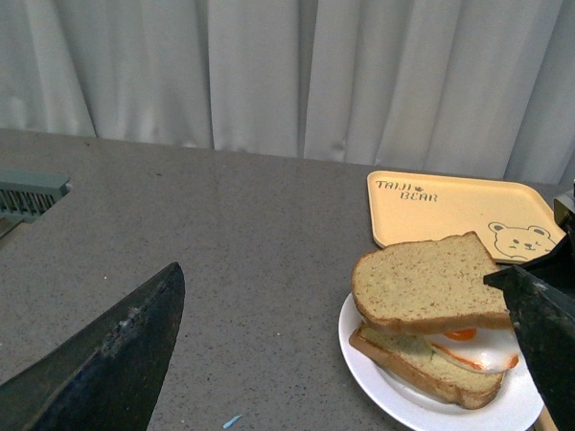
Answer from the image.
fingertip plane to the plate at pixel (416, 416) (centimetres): 10.7
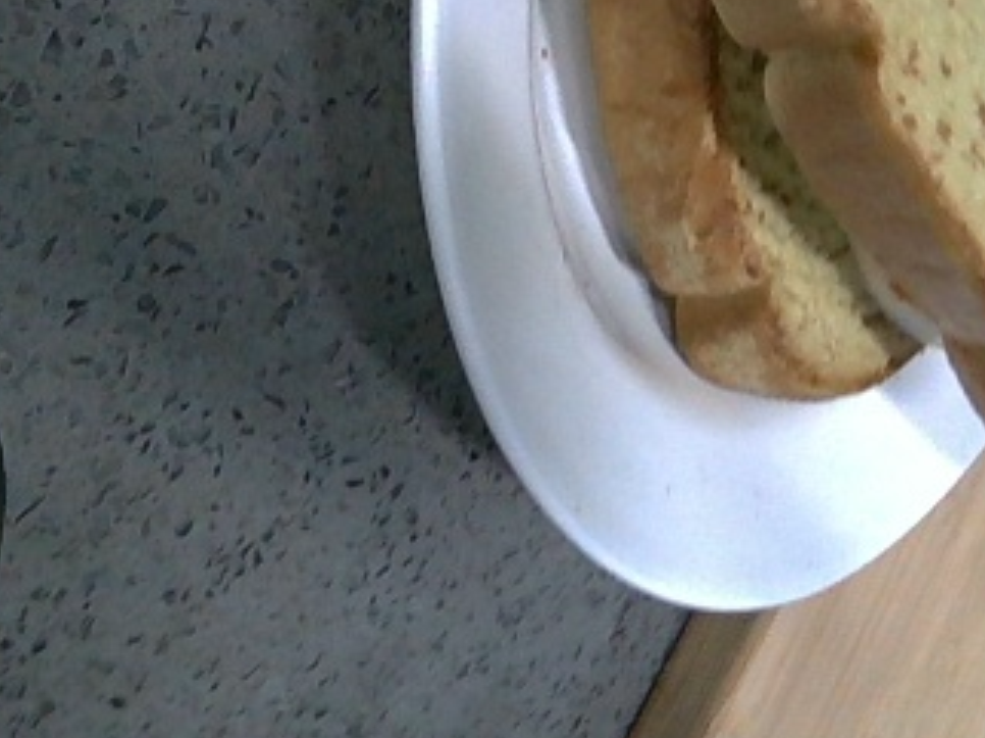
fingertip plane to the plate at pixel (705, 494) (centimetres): 6.4
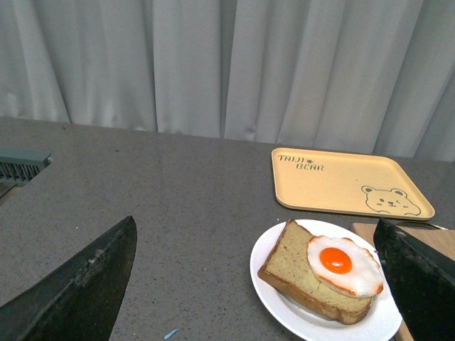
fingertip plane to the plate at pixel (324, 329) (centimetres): 11.1
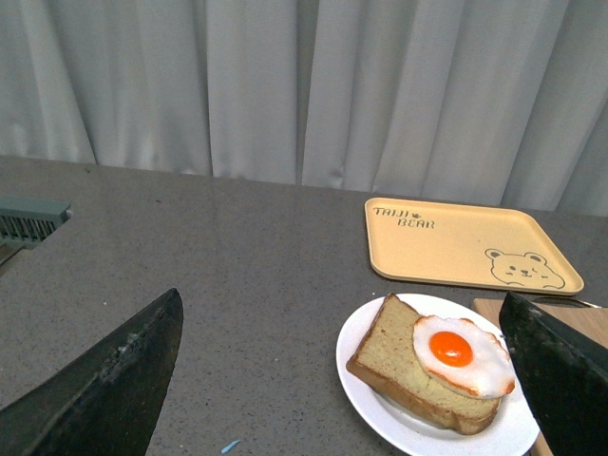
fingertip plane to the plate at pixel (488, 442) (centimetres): 11.2
